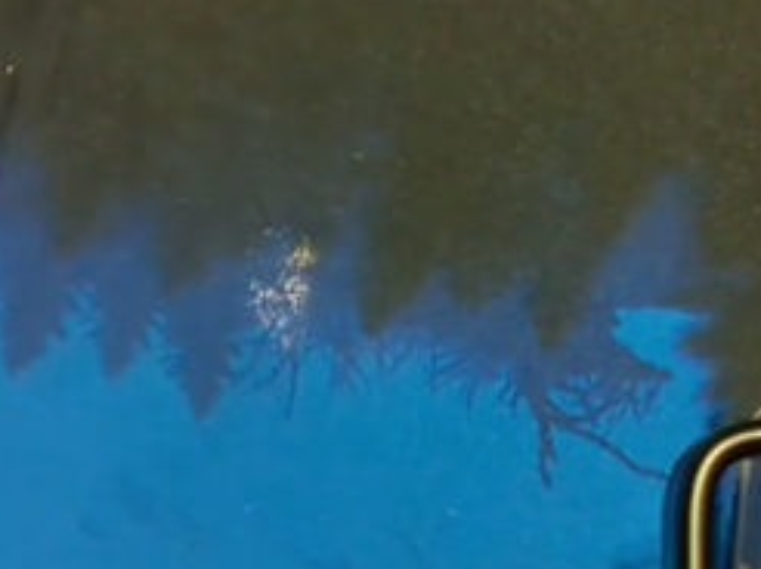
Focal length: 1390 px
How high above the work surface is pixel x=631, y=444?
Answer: 0.000 meters
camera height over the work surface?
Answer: 0.369 meters
